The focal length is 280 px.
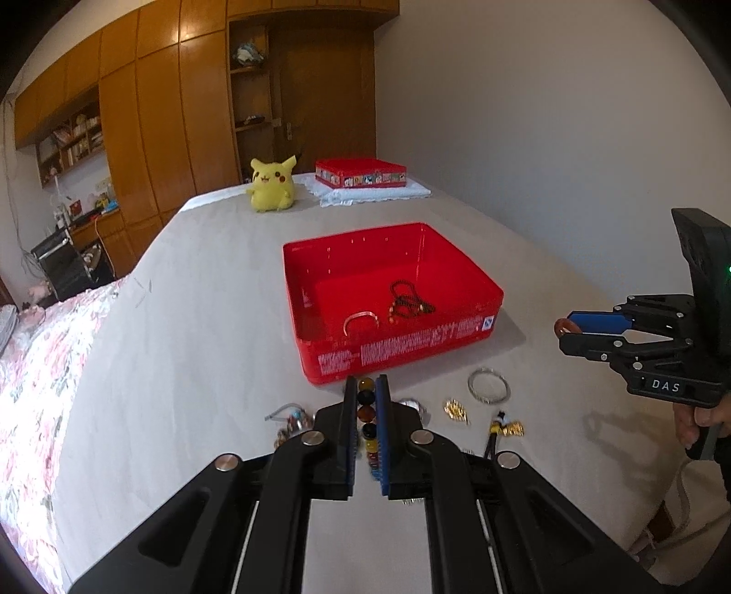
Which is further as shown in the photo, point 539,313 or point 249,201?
point 249,201

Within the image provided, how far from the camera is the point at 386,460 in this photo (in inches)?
2.66

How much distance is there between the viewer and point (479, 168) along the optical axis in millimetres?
1336

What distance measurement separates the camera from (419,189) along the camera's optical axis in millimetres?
831

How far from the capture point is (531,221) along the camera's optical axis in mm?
1113

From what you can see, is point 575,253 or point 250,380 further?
point 575,253

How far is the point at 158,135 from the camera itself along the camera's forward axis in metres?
1.354

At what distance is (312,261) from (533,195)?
3.714 feet

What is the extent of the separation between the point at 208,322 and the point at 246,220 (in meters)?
0.428

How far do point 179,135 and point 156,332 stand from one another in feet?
6.603

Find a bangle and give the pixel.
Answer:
(361, 320)

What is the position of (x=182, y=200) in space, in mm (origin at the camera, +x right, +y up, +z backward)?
(-1460, 875, -1755)

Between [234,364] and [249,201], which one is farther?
[249,201]

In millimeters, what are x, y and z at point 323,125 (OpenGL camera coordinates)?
(-417, 1812, -2288)

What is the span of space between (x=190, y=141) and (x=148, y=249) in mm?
1568

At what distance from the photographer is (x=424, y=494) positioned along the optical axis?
0.061 meters

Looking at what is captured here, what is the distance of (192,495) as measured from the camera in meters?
0.045

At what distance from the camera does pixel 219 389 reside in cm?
29.1
